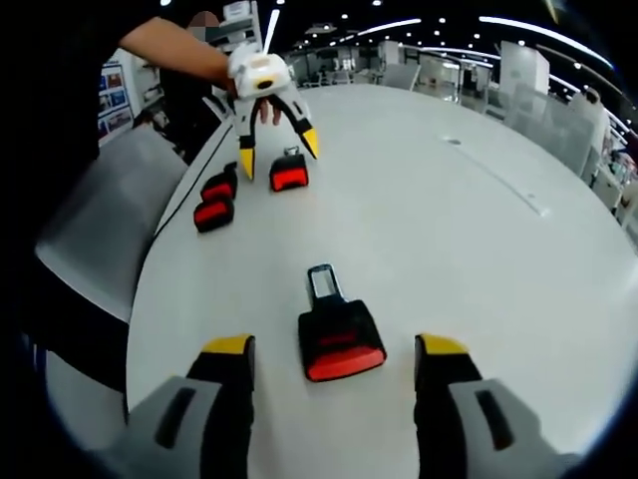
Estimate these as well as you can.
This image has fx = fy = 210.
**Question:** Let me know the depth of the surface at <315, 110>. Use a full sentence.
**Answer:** The z-distance from the camera to the surface at <315, 110> is 63.1 centimeters.

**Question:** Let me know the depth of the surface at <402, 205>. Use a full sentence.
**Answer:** The z-distance from the camera to the surface at <402, 205> is 22.7 centimeters.

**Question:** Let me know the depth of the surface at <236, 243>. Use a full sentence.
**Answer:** The z-distance from the camera to the surface at <236, 243> is 21.4 centimeters.

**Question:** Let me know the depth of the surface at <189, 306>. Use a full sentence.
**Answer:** The z-distance from the camera to the surface at <189, 306> is 16.5 centimeters.

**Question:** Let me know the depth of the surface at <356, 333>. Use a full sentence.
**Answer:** The z-distance from the camera to the surface at <356, 333> is 10.7 centimeters.

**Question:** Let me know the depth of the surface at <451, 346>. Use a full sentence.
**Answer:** The z-distance from the camera to the surface at <451, 346> is 8.1 centimeters.

